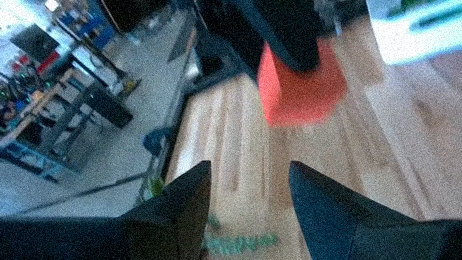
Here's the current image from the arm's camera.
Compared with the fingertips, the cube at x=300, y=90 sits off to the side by 1.9cm right.
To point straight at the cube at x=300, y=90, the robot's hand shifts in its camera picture up.
